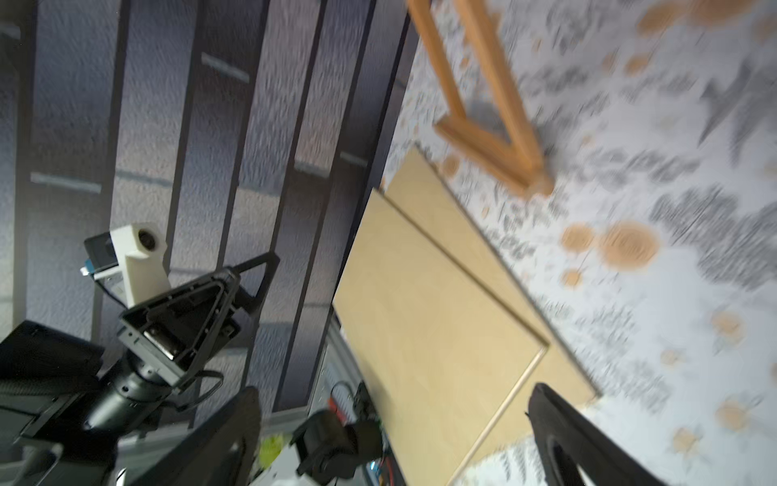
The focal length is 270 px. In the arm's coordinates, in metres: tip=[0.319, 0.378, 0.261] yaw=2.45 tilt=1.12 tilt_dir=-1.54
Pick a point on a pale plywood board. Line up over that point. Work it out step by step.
Pale plywood board: at (443, 350)
Where the gripper would land: (628, 359)
Gap right in the image ≈ -0.208 m
Gap up in the image ≈ -0.004 m
Image right, in the arm's axes = (cos(yaw), sin(yaw)) = (cos(2.45), sin(2.45)) = (-0.770, 0.638)
Image up, in the arm's axes = (-sin(yaw), cos(yaw)) = (-0.638, -0.770)
Move = gap right × image right + gap up × image up = -0.208 × (-0.770, 0.638) + (-0.004) × (-0.638, -0.770) = (0.163, -0.130) m
New position = tip + move = (0.319, 0.378) + (0.163, -0.130) = (0.482, 0.248) m
Distance to move = √(0.163² + (-0.130)²) = 0.208 m
Lined up before moving (within 0.02 m)? 0.208 ≥ 0.02, so no
